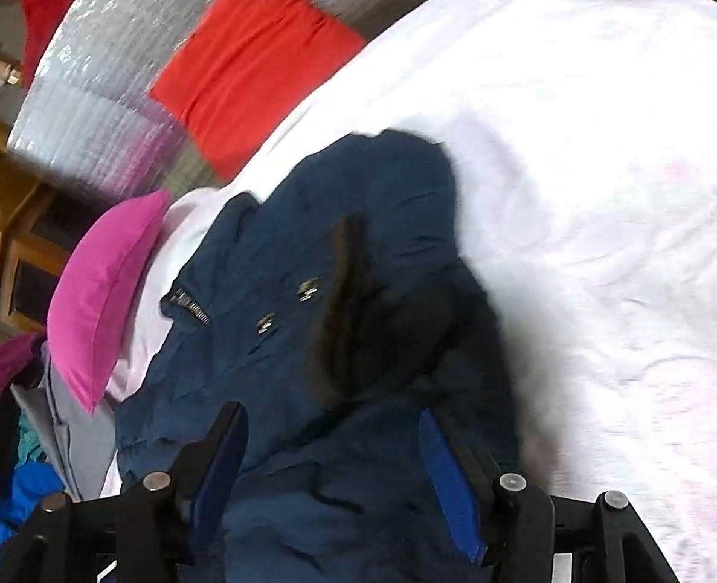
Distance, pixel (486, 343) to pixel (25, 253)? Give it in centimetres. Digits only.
106.8
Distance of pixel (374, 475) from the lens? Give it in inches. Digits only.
6.2
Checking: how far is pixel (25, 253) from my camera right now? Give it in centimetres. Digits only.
67.8
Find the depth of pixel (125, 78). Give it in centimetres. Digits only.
64.9
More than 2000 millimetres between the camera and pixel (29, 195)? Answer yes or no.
no
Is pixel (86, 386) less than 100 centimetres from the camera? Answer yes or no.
yes
